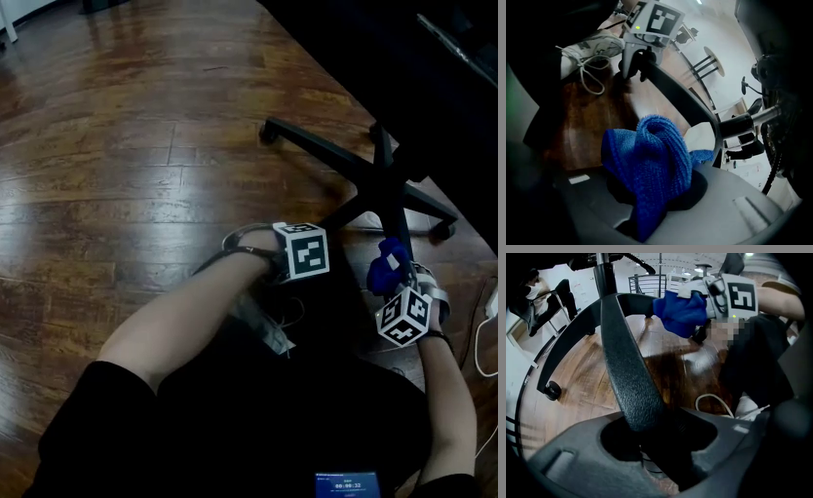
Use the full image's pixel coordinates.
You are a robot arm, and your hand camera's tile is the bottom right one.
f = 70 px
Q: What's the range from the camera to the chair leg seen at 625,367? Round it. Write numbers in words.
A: Six centimetres.
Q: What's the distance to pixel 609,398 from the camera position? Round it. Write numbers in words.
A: Fifteen centimetres.
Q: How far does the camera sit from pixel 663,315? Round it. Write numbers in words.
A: Fifteen centimetres.
